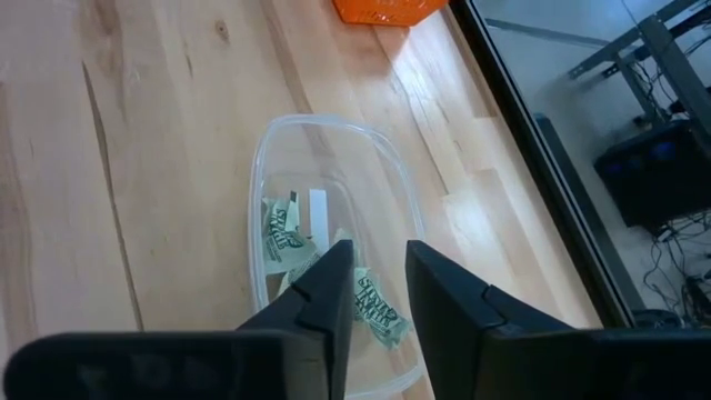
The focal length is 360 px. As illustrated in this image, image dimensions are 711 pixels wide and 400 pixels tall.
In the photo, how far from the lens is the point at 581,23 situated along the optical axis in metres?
3.033

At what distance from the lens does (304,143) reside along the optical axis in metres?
0.249

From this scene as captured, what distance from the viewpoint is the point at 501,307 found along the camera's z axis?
6.8cm

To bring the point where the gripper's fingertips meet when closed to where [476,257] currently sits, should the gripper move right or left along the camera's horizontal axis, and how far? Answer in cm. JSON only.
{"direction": "right", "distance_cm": 8.6}

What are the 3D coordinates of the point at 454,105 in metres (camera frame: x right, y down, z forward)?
(0.097, -0.090, 0.350)

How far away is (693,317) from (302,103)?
2859 millimetres

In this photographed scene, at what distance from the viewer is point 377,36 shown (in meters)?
0.331

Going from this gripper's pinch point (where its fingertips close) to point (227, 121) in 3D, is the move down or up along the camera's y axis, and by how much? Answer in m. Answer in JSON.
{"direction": "up", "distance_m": 0.066}

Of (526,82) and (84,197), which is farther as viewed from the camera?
(526,82)

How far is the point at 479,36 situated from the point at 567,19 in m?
3.235

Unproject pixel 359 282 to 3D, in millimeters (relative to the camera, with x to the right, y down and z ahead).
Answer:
(3, 47, 201)

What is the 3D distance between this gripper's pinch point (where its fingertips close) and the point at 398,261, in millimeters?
145

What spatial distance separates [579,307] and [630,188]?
7.543 ft

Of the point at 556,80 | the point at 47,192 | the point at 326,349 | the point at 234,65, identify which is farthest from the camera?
the point at 556,80

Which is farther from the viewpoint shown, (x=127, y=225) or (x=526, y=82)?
(x=526, y=82)

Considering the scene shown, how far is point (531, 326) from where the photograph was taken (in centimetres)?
6.2

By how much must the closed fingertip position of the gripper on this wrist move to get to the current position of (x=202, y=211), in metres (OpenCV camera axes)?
(-0.094, -0.011, 0.091)

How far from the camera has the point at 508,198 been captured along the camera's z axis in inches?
13.23

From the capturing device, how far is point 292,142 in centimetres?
24.5

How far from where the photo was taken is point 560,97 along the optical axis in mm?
2363

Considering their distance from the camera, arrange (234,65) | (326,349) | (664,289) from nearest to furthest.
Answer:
(326,349) < (234,65) < (664,289)

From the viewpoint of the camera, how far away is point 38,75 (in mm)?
185

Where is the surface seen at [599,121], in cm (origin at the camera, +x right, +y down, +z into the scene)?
(170.4, -53.0, 249.4)

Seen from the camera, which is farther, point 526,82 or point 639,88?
point 639,88

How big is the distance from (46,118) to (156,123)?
4.9 centimetres

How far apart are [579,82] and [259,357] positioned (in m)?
3.146

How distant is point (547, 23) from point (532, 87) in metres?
0.855
